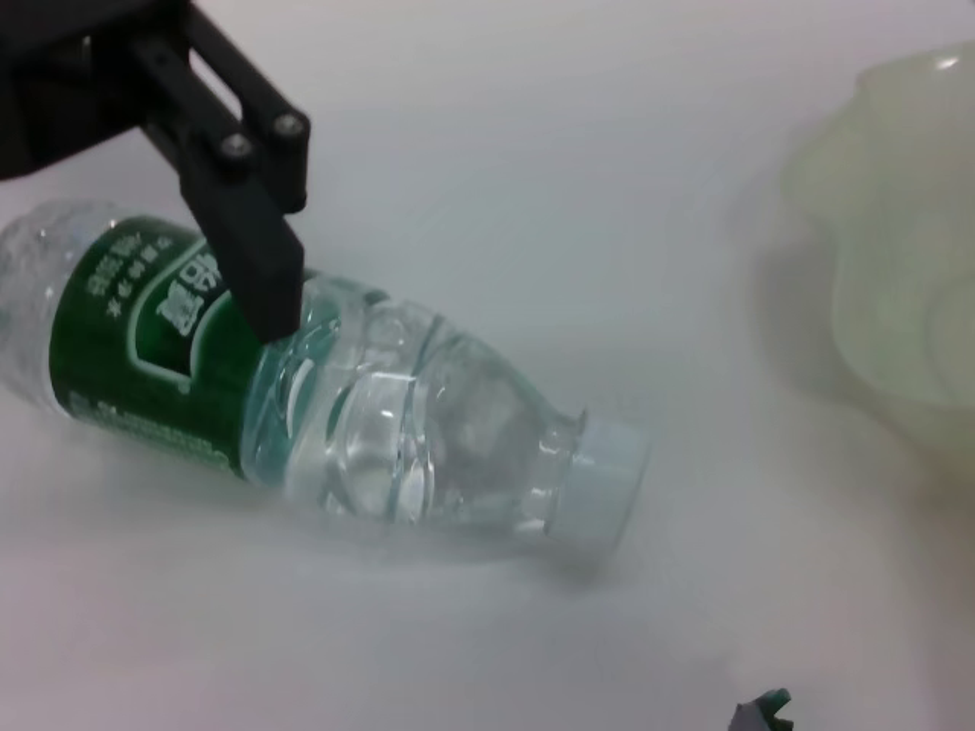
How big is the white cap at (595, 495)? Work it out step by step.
Actual size ≈ 3.4 cm
Edge pixels: (575, 548), (623, 425)
Size in pixels = √((623 - 575)² + (548 - 425)²) = 132 px
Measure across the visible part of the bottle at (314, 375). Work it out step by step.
Actual size ≈ 5.6 cm
Edge pixels: (278, 489), (345, 280)
Size in pixels = √((345 - 278)² + (489 - 280)²) = 219 px
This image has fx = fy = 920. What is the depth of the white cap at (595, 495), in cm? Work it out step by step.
Depth = focal length · actual size / size in pixels = 920 · 3.4 / 132 = 23.7 cm
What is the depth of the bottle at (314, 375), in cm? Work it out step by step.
Depth = focal length · actual size / size in pixels = 920 · 5.6 / 219 = 23.5 cm
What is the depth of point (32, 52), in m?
0.157
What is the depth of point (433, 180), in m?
0.355
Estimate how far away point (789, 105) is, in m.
0.405
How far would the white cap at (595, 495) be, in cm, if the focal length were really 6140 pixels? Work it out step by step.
Depth = focal length · actual size / size in pixels = 6140 · 3.4 / 132 = 158.2 cm
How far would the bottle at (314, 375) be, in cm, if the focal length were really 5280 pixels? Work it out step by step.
Depth = focal length · actual size / size in pixels = 5280 · 5.6 / 219 = 135.0 cm
